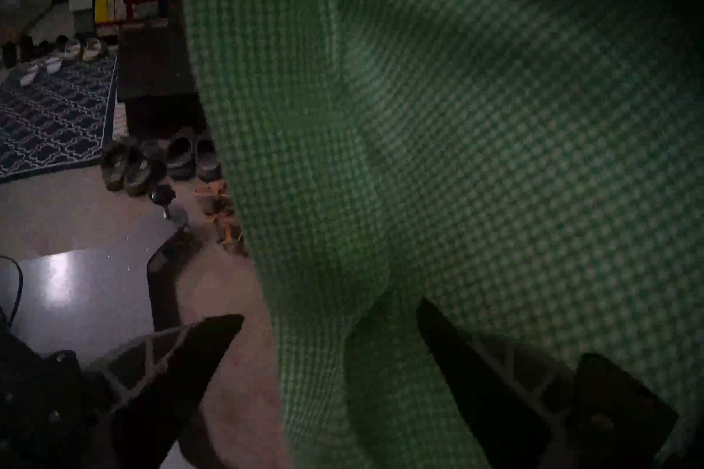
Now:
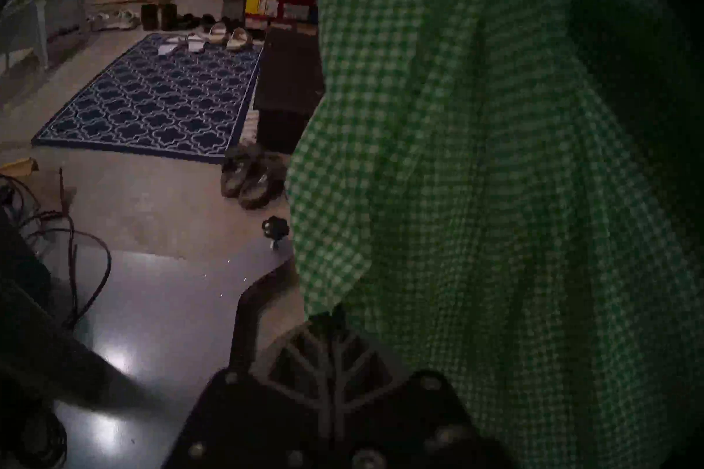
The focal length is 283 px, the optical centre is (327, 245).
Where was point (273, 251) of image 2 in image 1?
[167, 220]
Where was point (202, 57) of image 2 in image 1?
[61, 76]
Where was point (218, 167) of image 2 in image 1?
[97, 167]
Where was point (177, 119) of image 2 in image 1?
[49, 136]
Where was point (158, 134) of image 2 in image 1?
[34, 155]
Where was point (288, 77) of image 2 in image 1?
[146, 68]
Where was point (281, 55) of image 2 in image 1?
[136, 51]
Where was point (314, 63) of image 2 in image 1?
[169, 50]
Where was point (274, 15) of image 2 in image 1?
[124, 17]
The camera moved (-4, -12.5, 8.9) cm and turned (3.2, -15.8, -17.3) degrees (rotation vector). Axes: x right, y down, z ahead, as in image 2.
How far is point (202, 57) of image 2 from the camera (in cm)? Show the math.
Same point in image 1: (61, 76)
Lens distortion: too large to triangulate
Depth ≈ 137.4 cm
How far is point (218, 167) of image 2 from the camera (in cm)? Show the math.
Same point in image 1: (97, 167)
Lens distortion: too large to triangulate
Depth ≈ 93.0 cm
